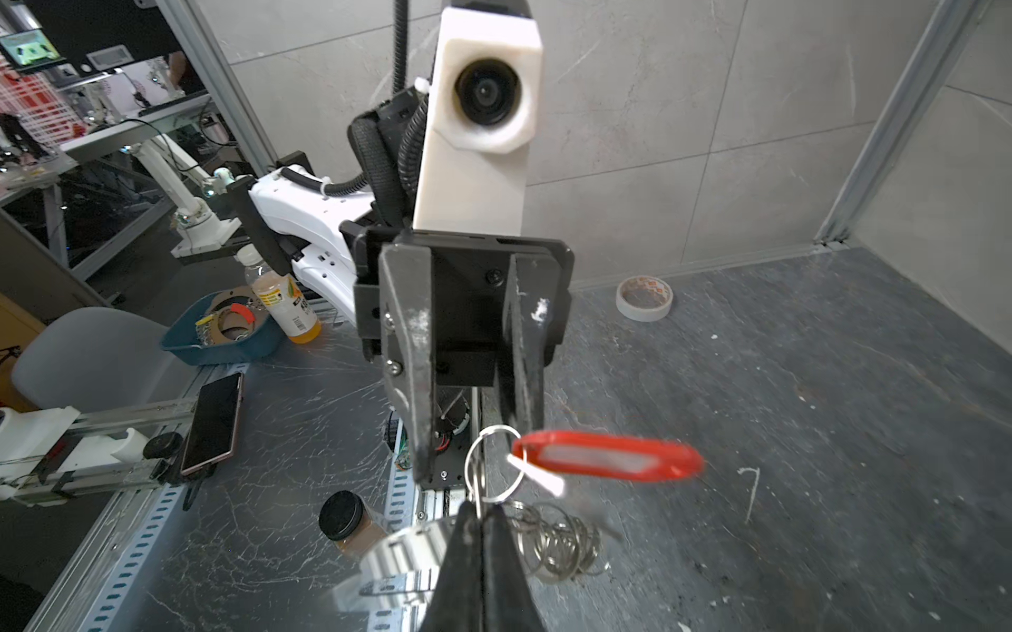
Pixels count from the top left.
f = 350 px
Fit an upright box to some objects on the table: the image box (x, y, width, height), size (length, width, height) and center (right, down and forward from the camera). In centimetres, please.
1. small jar with black lid: [318, 490, 70, 72]; [4.5, 4.4, 10.7]; [-16.1, 23.0, 39.3] cm

